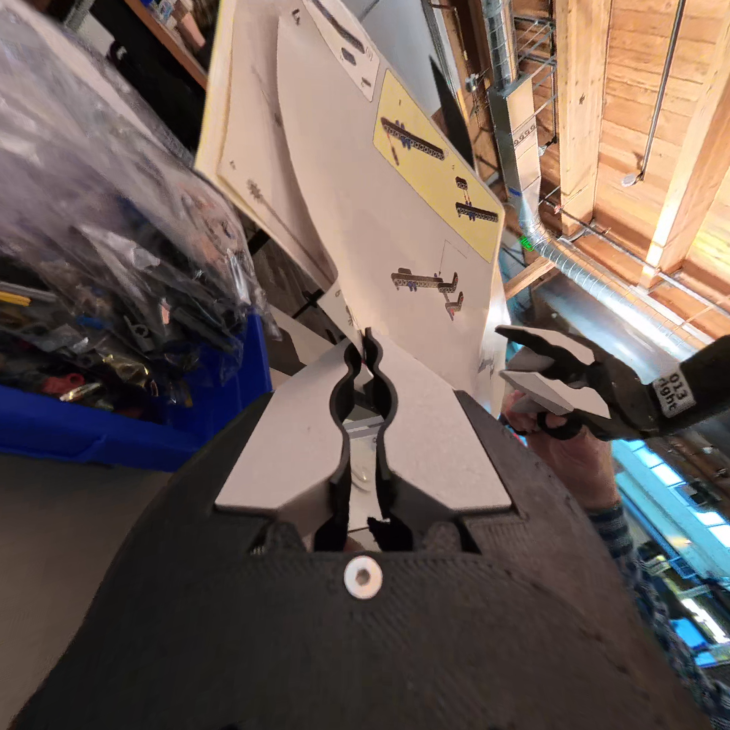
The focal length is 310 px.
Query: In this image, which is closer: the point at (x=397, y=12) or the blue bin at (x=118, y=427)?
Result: The blue bin at (x=118, y=427) sits closer.
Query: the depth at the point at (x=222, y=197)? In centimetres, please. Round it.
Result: Approximately 26 centimetres.
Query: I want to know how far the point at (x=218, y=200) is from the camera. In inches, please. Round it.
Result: Around 9 inches.
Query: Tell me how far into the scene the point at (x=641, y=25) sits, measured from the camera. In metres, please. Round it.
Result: The depth is 2.34 metres.
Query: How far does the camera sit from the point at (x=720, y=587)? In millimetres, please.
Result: Somewhere near 4611 millimetres.
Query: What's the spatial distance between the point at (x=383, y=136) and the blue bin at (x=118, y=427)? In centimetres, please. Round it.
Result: I get 22 centimetres.
